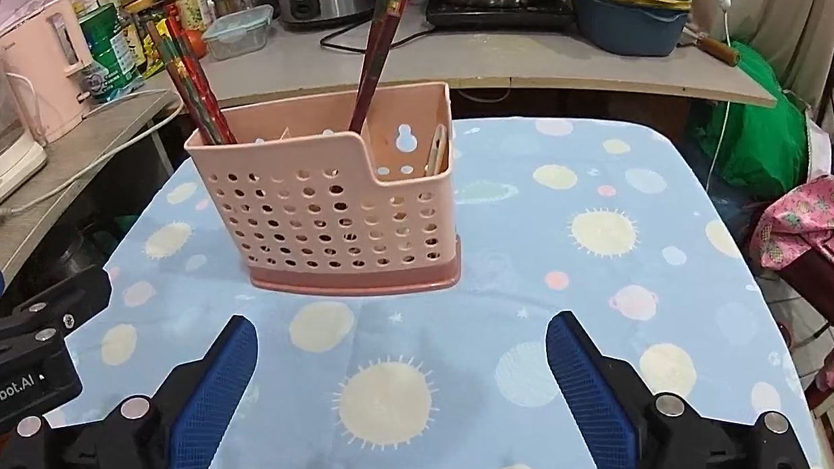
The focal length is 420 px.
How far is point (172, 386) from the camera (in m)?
0.074
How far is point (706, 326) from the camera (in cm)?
25.3
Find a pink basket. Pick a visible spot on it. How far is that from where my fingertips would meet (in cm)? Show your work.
Where the fingertips would meet: pixel (405, 326), depth ≈ 12.9 cm
Pink basket: pixel (326, 209), depth ≈ 28.0 cm
Forward = object depth − fingertip depth = 28.0 − 12.9 = 15.1 cm
Right of the fingertips ≈ -5.2 cm
Down from the fingertips ≈ -3.7 cm
Straight-line distance = √(forward² + right² + down²) = √(15.1² + (-5.2)² + (-3.7)²) = 16.4 cm
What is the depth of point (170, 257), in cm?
39.6
